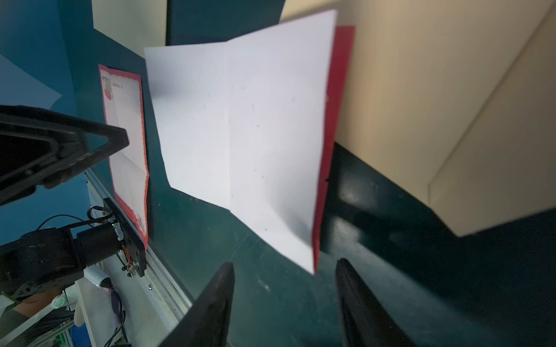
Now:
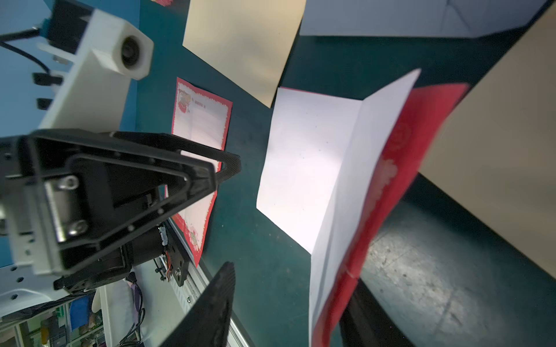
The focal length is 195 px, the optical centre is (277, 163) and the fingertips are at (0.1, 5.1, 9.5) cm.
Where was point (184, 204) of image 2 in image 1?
[55, 165]
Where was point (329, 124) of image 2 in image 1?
[205, 75]
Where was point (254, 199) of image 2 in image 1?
[166, 176]
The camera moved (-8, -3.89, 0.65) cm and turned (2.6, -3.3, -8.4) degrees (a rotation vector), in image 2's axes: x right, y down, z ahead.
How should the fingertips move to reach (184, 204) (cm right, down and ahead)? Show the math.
Match in image 1: (55, 165)
Lens distortion: small
Without the rotation = (55, 165) rotated by (-2.6, 3.3, 8.4) degrees = (81, 144)
Disparity in x = 81 - 184 = -103 px
Pixels from centre = 81 - 277 = -196 px
Depth = (focal length * move right - pixels from centre * move ahead) / disparity = (195 * (-8) - (-196) * 0.65) / (-103) = (-1560 - (-127.4)) / (-103) = -1432.6 / (-103) = 13.9 cm
Right of the camera ≈ -6.7 cm
Down from the camera ≈ 2.7 cm
Offset = (right, down, depth) - fingertips = (-6.7, 2.7, 13.9) - (0.1, 5.1, 9.5) = (-6.8, -2.4, 4.4) cm
Between the fingers? no
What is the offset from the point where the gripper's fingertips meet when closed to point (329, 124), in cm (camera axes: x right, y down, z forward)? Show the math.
Match in image 1: (205, 75)
Lens distortion: small
Without the rotation = (205, 75) rotated by (-2.6, 3.3, 8.4) degrees = (231, 78)
Disparity in x = 231 - 329 = -98 px
Pixels from centre = 231 - 277 = -46 px
Depth = (focal length * move right - pixels from centre * move ahead) / disparity = (195 * (-8) - (-46) * 0.65) / (-98) = (-1560 - (-29.9)) / (-98) = -1530.1 / (-98) = 15.6 cm
Right of the camera ≈ 4.1 cm
Down from the camera ≈ -2.9 cm
Offset = (right, down, depth) - fingertips = (4.1, -2.9, 15.6) - (0.1, 5.1, 9.5) = (4.0, -8.0, 6.1) cm
Between the fingers? no
